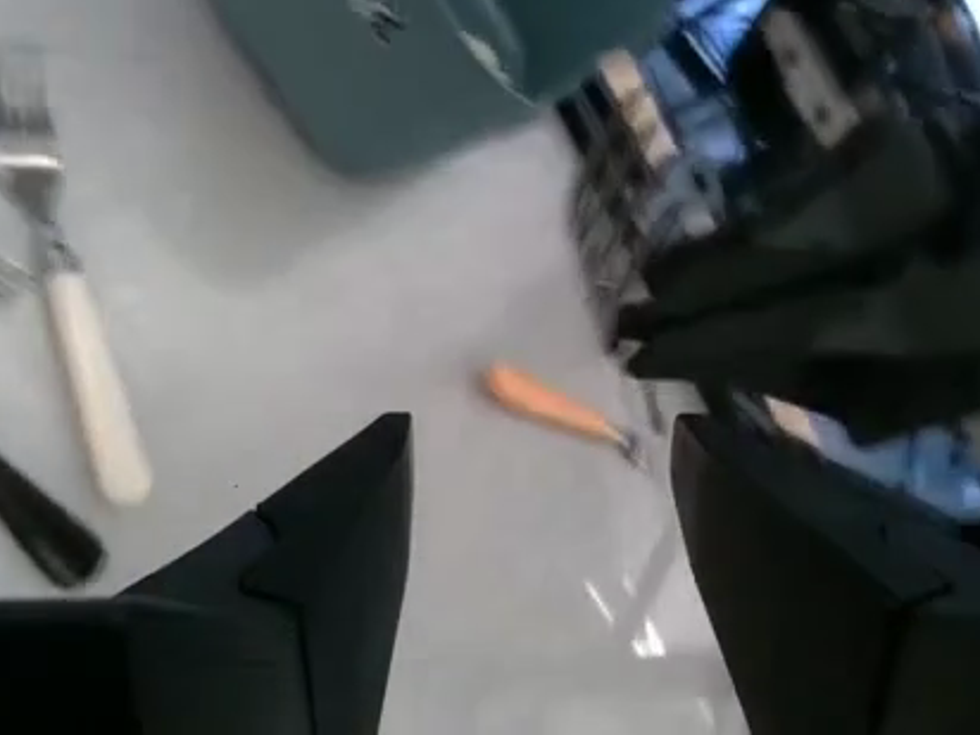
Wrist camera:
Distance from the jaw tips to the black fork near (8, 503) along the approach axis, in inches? About 5 inches.
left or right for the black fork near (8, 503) Left.
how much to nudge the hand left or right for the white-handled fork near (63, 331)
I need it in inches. 6 inches to the left.
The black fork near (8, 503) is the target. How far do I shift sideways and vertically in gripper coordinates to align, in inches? 6 inches to the left; 4 inches down.
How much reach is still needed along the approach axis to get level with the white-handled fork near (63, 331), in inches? About 6 inches.
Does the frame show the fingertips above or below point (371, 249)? Below.
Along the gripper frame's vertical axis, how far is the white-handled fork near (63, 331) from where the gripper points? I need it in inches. 2 inches down.
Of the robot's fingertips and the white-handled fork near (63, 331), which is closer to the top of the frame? The white-handled fork near (63, 331).
